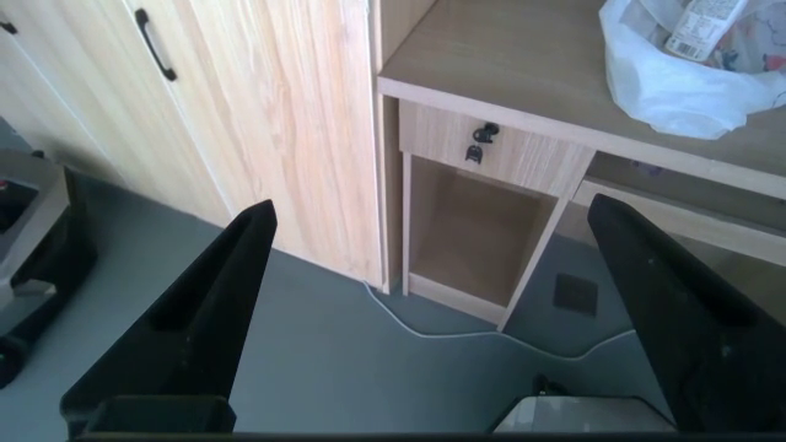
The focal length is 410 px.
* **d(the locked drawer near (531, 160), the bag near (694, 98)):** 8.1 inches
* **max dimension of the locked drawer near (531, 160):** 11.3 inches
* **the locked drawer near (531, 160) or the bag near (694, 98) farther away:** the locked drawer
